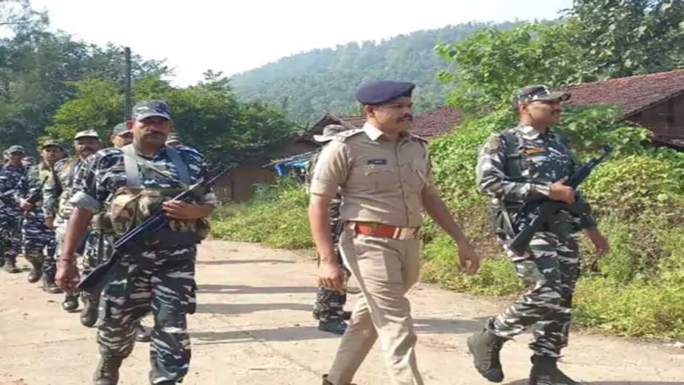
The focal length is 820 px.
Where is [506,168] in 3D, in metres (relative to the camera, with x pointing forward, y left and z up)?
(4.93, -0.99, 0.15)

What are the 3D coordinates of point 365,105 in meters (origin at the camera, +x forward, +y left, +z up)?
(4.16, -0.12, 0.44)

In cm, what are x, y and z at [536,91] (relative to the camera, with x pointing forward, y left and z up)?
(493, -117, 61)

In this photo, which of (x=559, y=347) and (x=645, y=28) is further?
(x=645, y=28)

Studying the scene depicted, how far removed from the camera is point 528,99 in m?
4.94

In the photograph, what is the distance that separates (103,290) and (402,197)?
175 centimetres

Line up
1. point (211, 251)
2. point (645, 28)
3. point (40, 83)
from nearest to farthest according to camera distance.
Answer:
point (211, 251)
point (645, 28)
point (40, 83)

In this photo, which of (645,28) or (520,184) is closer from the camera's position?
(520,184)

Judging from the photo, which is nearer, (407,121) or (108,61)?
(407,121)

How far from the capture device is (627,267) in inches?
323

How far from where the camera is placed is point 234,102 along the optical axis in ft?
97.5

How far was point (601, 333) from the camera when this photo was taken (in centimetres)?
657

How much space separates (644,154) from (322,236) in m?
8.04

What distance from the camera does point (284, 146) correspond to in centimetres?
2870

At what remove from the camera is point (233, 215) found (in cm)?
2062

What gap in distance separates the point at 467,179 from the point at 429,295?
3200mm

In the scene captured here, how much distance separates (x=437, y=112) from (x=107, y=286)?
2497 cm

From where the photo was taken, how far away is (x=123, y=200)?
4.45 metres

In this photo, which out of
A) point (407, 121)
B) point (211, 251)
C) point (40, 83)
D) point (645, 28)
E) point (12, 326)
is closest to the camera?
point (407, 121)

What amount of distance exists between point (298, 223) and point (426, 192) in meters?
10.5

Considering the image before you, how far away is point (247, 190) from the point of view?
92.0 ft

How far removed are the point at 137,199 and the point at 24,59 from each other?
46.3m

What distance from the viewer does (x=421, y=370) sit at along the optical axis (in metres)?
5.38
